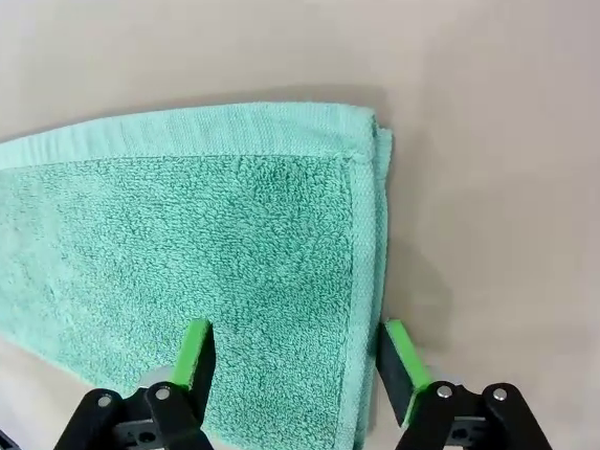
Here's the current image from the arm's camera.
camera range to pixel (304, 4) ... 11.9 cm.
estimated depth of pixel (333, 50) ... 12.2 cm.
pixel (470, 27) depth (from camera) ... 10.4 cm.
